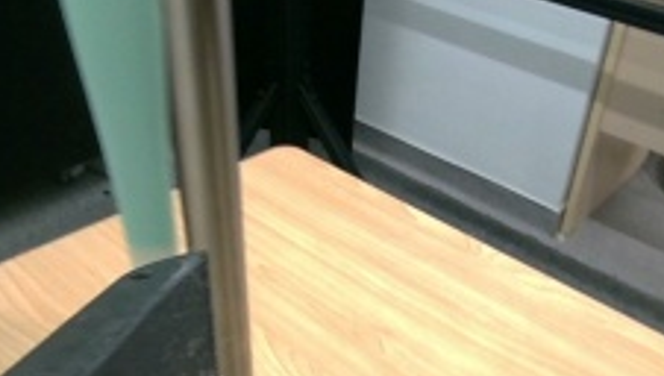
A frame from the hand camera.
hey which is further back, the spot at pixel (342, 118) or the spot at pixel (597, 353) The spot at pixel (342, 118)
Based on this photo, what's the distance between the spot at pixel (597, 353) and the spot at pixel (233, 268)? 40 cm
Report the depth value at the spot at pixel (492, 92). 164 cm
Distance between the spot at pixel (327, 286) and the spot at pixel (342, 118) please 121 cm
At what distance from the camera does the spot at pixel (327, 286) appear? 58 cm
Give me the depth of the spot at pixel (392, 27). 180 cm
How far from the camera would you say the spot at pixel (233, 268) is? 23 cm
